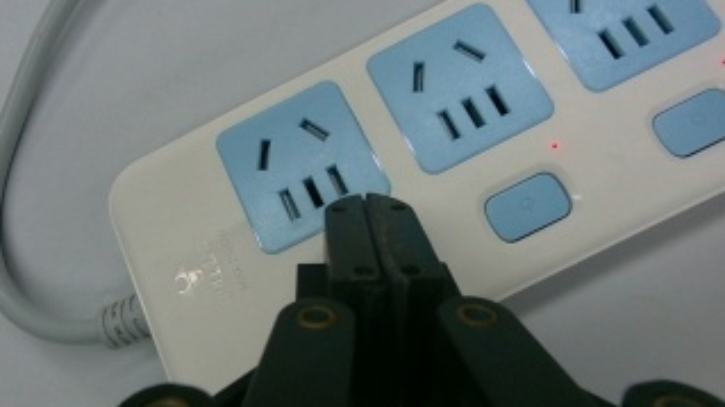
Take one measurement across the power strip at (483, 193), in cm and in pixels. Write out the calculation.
Physical size ≈ 6.9 cm
Opposite edges: (402, 27), (527, 284)
Size in the image = √((527 − 402)² + (284 − 27)²) = 286 px
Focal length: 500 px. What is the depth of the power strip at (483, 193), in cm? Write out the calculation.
Distance = focal length × physical size / size in the image = 500 × 6.9 / 286 = 12.1 cm
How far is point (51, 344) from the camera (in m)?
0.151
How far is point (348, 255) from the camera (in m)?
0.081
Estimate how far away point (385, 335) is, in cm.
7.7
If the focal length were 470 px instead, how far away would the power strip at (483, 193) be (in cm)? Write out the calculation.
Distance = focal length × physical size / size in the image = 470 × 6.9 / 286 = 11.3 cm
